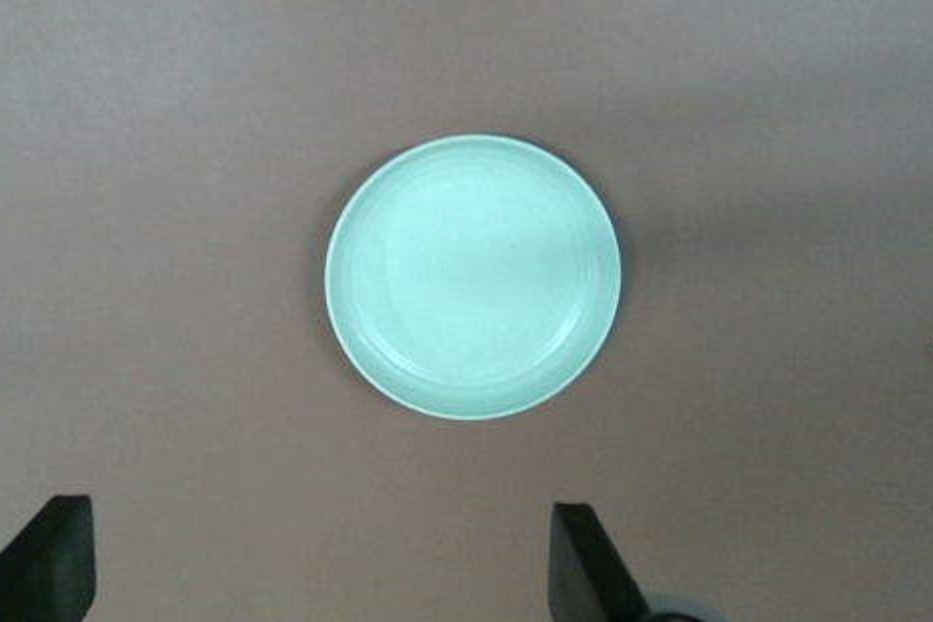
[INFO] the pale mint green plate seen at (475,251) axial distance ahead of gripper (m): 0.382
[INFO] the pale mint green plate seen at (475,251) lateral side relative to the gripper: right
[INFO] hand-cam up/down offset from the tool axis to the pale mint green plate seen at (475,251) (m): up 0.027
